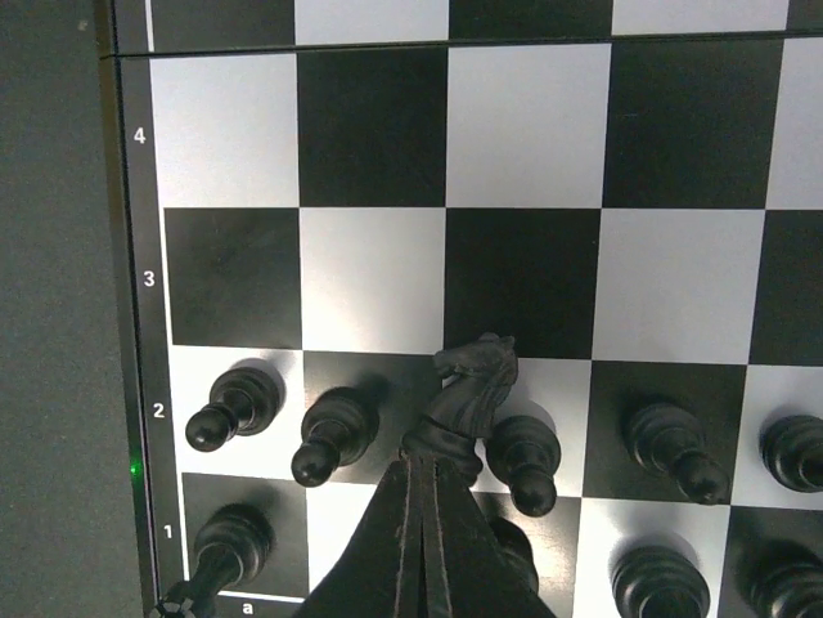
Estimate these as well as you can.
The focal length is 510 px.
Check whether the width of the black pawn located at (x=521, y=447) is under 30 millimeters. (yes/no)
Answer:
Yes
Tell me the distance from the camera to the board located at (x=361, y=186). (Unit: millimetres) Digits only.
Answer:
106
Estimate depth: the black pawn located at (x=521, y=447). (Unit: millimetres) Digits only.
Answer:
102
